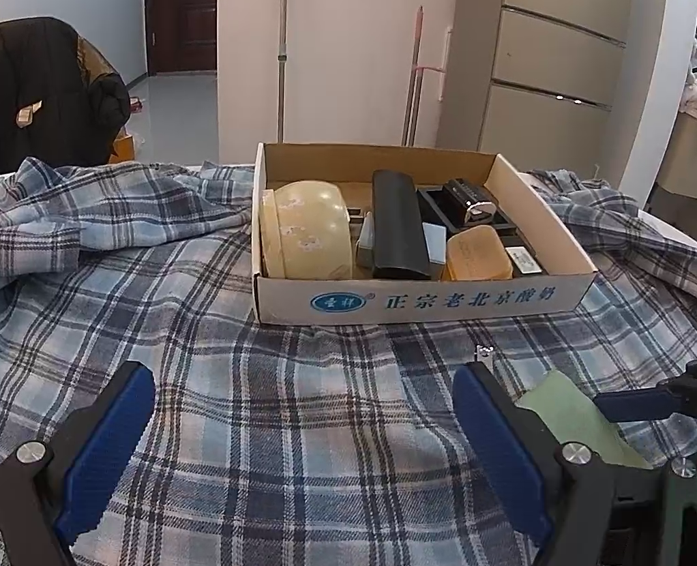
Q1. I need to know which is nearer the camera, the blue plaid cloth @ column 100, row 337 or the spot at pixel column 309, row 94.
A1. the blue plaid cloth @ column 100, row 337

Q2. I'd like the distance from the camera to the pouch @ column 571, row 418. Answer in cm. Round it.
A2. 21 cm

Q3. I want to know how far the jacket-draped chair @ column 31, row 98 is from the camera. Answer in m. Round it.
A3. 0.96 m

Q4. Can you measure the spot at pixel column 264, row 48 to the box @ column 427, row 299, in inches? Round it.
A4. 61 in

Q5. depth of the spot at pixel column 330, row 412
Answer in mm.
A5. 209 mm

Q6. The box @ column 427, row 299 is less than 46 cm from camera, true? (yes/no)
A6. yes

